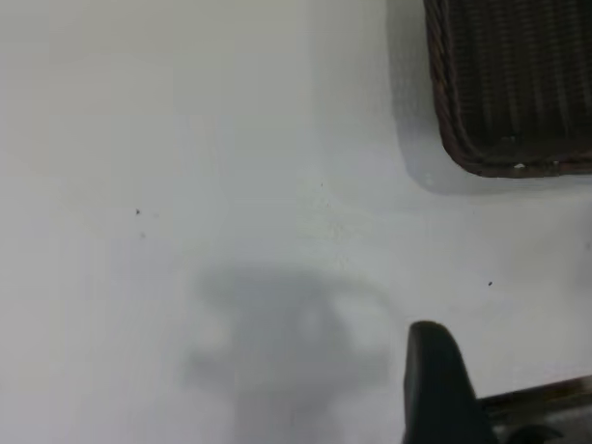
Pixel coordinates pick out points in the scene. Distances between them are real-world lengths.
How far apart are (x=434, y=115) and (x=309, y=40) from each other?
123 millimetres

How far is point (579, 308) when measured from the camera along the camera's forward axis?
48.8cm

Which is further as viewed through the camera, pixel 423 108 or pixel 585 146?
pixel 423 108

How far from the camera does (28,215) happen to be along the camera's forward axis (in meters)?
0.490

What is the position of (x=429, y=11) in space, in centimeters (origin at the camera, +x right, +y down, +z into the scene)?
(9.3, -14.7, 41.6)

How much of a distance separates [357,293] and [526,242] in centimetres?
14.7

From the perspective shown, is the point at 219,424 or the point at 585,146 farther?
the point at 219,424

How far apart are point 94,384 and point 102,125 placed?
21.1 cm

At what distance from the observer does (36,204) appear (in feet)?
1.611

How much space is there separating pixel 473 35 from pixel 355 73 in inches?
3.96

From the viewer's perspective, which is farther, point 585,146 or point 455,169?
point 455,169

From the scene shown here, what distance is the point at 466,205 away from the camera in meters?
0.494

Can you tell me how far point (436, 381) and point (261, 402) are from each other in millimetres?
399

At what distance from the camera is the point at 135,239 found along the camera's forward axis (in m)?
0.489

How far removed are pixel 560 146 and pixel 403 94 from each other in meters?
0.132

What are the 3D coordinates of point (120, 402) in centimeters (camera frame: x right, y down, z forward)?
(-14.0, 14.5, 47.7)

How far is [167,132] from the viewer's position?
497 mm

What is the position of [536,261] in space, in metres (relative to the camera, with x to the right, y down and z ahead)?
(0.199, 0.032, 0.490)

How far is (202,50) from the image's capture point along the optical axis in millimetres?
503

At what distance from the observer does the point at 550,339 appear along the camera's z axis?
485mm

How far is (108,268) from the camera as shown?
0.487 meters
